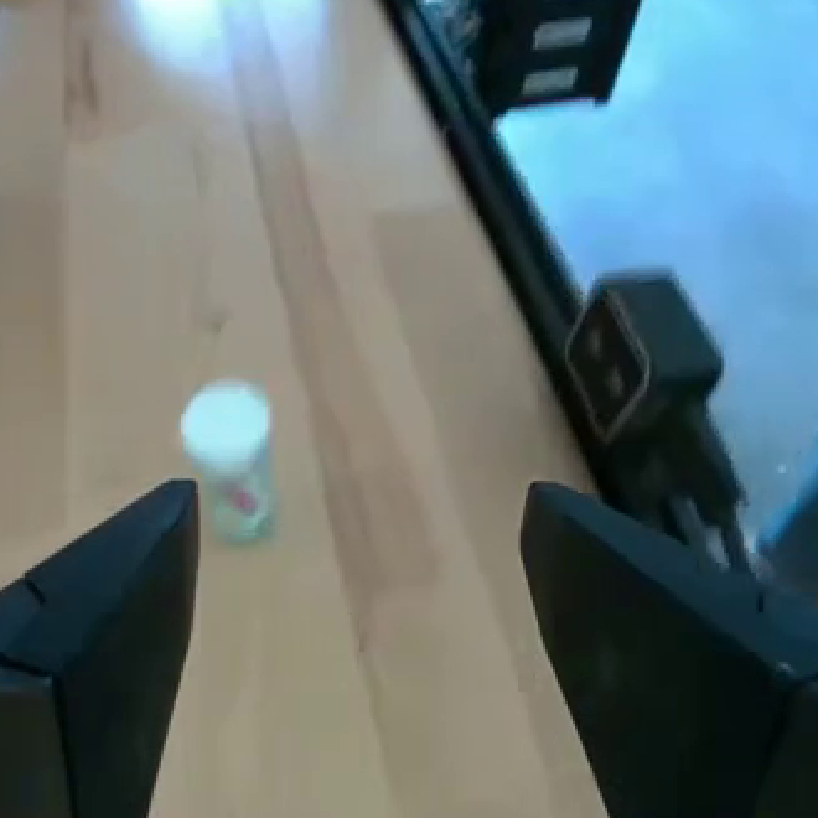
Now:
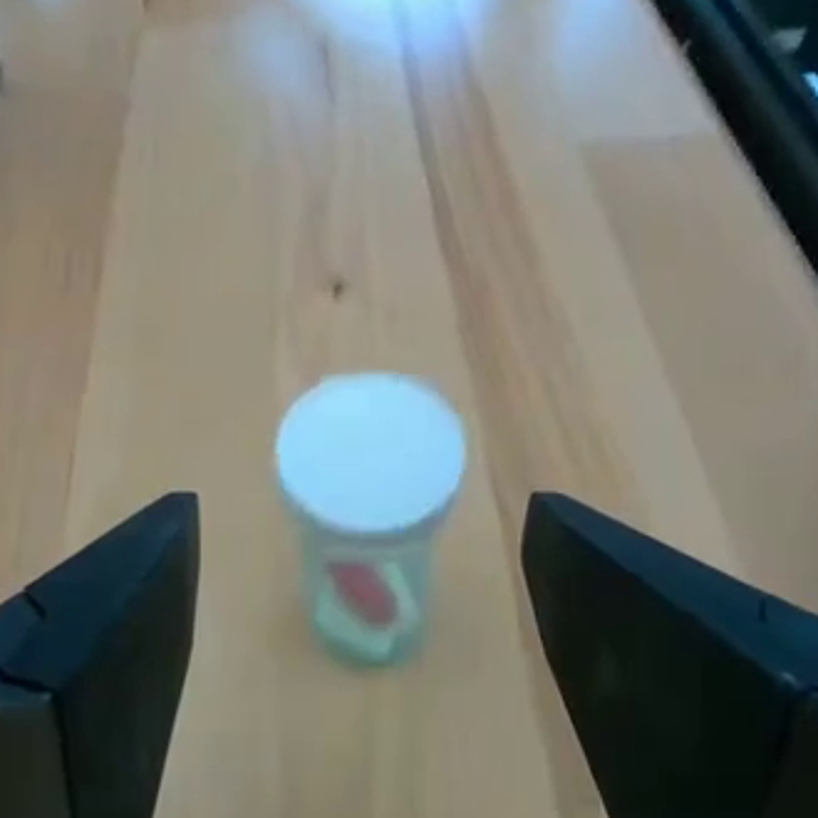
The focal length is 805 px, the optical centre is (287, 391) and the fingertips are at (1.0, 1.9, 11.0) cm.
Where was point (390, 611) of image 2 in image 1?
[254, 506]
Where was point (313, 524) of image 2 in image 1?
[206, 462]
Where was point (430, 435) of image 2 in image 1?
[270, 412]
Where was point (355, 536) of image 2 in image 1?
[230, 467]
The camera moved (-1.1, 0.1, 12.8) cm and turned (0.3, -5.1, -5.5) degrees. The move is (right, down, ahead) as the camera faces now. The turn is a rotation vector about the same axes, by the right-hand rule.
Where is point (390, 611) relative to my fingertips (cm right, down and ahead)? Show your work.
In image 1: (254, 506)
Lens distortion: small
Without the rotation = (254, 506) rotated by (-0.3, 5.1, 5.5) degrees = (315, 510)
Parallax in y = 510 − 611 = -101 px
Pixels from centre = 510 − 391 = 119 px
Depth = (focal length × move down − pixels from centre × move ahead) ÷ parallax = (805 × 0.1 − 119 × 12.8) ÷ (-101) = (80.5 − 1523.2) ÷ (-101) = -1442.7 ÷ (-101) = 14.3 cm
Right of the camera = (x − centre x) × depth ÷ focal length = (390 − 287) × 14.3 ÷ 805 = 1.8 cm
Down from the camera = (y − centre y) × depth ÷ focal length = (611 − 391) × 14.3 ÷ 805 = 3.9 cm
Offset = (right, down, depth) − fingertips = (1.8, 3.9, 14.3) − (1.0, 1.9, 11.0) = (0.8, 2.0, 3.3) cm
Is that point where the fingertips would close? no
